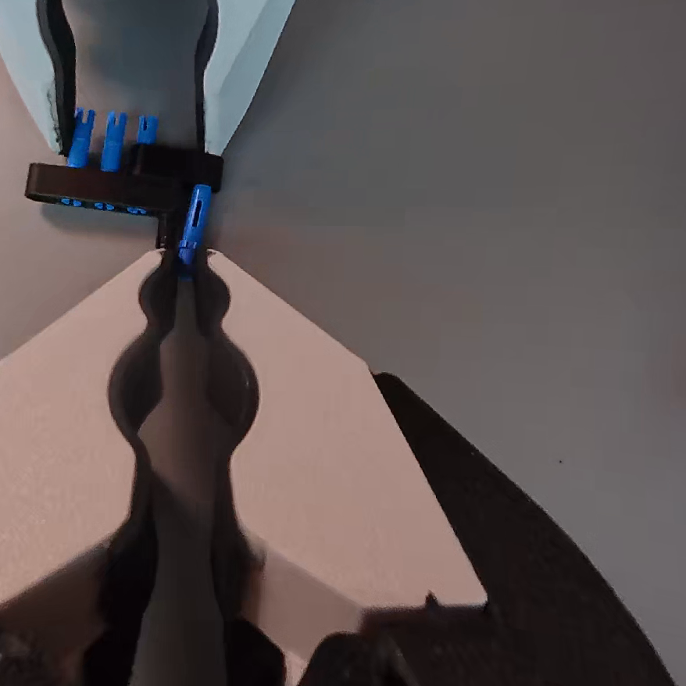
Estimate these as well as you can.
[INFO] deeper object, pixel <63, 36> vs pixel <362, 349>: pixel <362, 349>
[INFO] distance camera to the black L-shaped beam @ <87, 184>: 5.5 inches
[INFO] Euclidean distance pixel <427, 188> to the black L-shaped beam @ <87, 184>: 3.4 inches
